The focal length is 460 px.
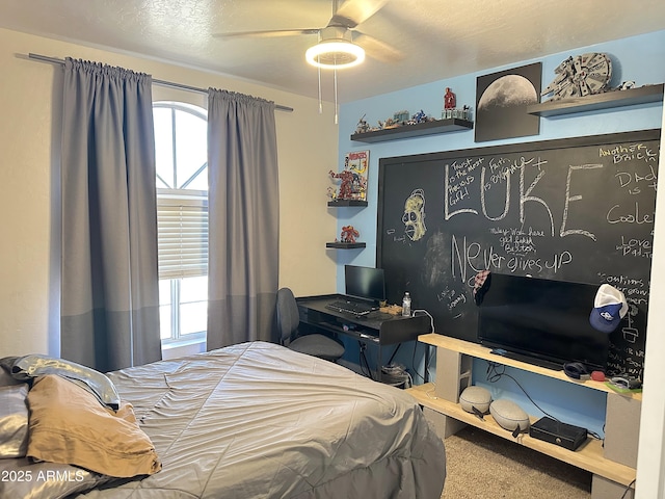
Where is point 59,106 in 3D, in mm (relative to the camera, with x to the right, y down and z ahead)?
(-1767, -925, 2961)

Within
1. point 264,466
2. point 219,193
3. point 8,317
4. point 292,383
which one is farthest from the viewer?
point 219,193

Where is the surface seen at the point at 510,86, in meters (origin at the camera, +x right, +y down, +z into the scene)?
(1.23, -1.12, 3.16)

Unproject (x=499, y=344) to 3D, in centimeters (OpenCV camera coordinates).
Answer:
(113, 65, 311)

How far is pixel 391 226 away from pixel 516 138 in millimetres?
1262

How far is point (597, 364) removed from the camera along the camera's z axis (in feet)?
8.68

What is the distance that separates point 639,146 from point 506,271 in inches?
43.1

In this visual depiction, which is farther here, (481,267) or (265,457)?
(481,267)

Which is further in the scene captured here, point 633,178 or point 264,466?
point 633,178

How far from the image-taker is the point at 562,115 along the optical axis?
2926 mm

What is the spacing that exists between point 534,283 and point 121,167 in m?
2.82

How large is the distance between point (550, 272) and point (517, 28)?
150 centimetres

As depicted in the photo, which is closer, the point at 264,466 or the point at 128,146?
the point at 264,466

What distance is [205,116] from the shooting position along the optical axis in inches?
145

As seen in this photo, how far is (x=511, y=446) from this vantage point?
10.2 feet

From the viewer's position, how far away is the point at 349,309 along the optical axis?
12.5 ft

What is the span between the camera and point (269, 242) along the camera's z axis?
3.87m

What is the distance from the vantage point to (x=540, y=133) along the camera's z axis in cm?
303

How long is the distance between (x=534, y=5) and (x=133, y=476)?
2700 mm

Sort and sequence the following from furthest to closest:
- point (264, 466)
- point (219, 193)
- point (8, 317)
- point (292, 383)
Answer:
point (219, 193)
point (8, 317)
point (292, 383)
point (264, 466)

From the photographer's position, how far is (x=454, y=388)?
3229 mm

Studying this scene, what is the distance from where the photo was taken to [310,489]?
1.72m

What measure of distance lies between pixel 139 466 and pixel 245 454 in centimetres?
35
